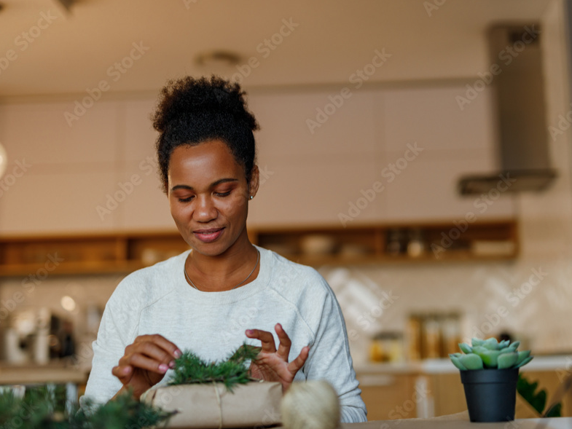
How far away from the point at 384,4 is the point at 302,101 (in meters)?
1.32

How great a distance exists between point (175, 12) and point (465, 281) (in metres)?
2.68

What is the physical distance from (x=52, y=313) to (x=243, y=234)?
149 inches

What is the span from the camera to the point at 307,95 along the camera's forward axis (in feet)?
15.9

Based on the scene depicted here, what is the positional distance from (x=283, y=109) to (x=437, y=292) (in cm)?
168

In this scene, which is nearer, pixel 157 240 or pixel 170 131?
pixel 170 131

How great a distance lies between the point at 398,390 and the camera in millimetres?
4013

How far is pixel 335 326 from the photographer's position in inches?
55.8

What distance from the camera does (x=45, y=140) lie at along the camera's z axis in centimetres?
492

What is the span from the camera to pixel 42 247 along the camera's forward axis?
5015 mm

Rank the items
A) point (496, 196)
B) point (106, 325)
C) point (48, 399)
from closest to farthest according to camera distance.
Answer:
point (48, 399)
point (106, 325)
point (496, 196)

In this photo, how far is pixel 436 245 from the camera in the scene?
4.80 metres

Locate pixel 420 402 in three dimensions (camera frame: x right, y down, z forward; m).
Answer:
(0.75, 1.04, 3.83)

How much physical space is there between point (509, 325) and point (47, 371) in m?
2.99

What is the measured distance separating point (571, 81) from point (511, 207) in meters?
1.30

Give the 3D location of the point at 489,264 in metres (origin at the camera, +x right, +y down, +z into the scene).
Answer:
(1.43, 0.35, 4.83)

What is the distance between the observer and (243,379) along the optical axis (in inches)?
39.3

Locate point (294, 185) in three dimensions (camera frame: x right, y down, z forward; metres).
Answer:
(0.06, -0.20, 4.73)

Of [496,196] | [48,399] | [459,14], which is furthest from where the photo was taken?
[496,196]

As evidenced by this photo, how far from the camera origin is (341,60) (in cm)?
437

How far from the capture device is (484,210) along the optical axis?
4583mm

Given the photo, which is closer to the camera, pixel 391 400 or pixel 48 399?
pixel 48 399
